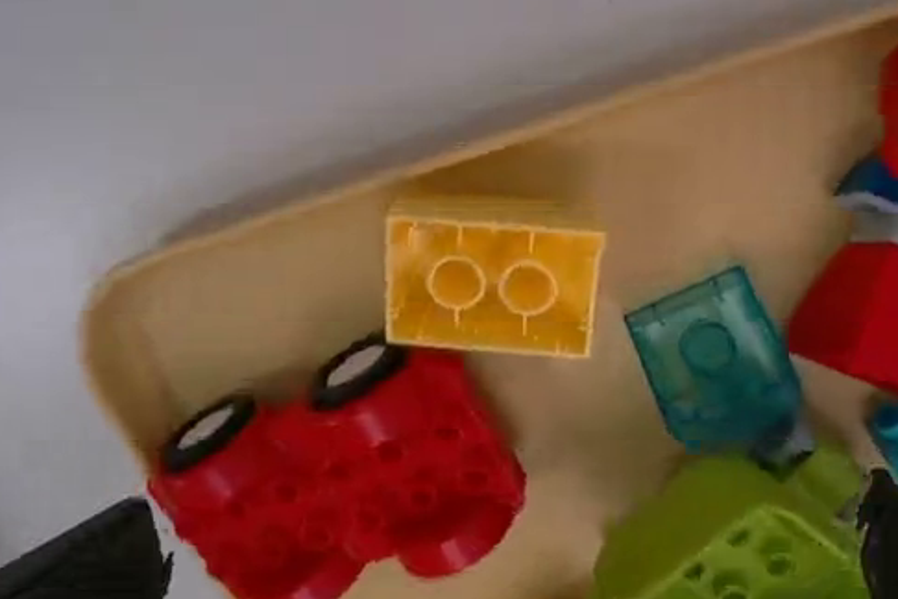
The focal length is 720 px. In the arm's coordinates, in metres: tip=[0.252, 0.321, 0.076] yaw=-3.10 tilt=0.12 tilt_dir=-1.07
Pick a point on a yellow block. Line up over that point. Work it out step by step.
Yellow block: at (494, 278)
Spot straight below the gripper: (529, 309)
Gap right in the image ≈ -0.008 m
Gap up in the image ≈ 0.007 m
Image right, in the arm's axes = (cos(yaw), sin(yaw)) = (cos(-3.10), sin(-3.10)) = (-0.999, -0.042)
Image up, in the arm's axes = (-sin(yaw), cos(yaw)) = (0.042, -0.999)
Move = gap right · image right + gap up · image up = -0.008 · (-0.999, -0.042) + 0.007 · (0.042, -0.999) = (0.008, -0.007) m
New position = tip + move = (0.252, 0.321) + (0.008, -0.007) = (0.260, 0.314) m
Length of the move = √(0.008² + (-0.007)²) = 0.011 m
Lined up before moving (within 0.02 m)? 0.011 < 0.02, so yes
